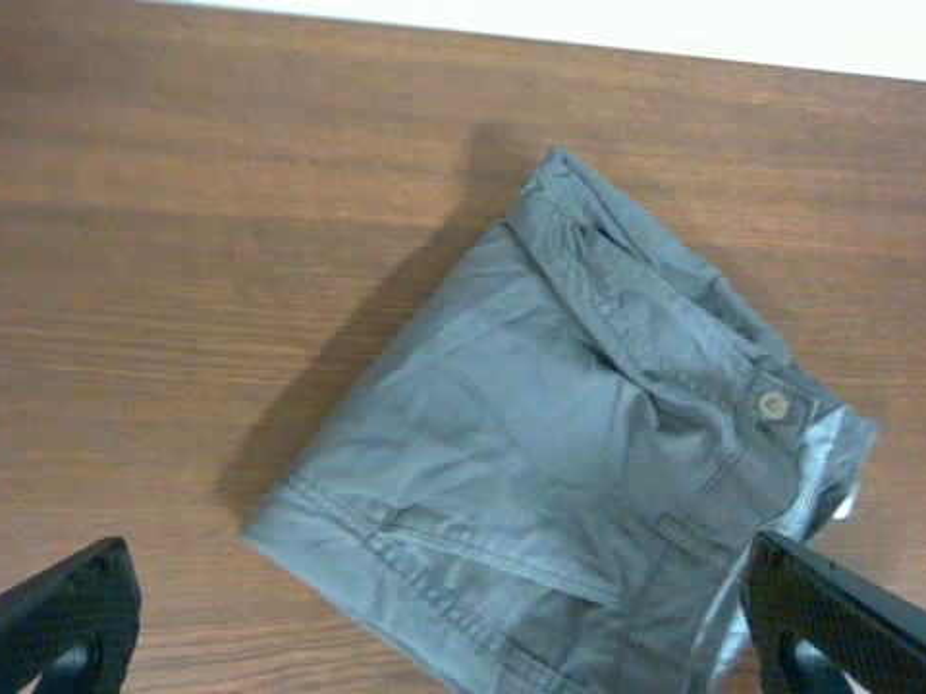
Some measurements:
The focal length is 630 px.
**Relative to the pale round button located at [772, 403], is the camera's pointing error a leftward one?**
Yes

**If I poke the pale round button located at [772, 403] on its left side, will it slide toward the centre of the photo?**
No

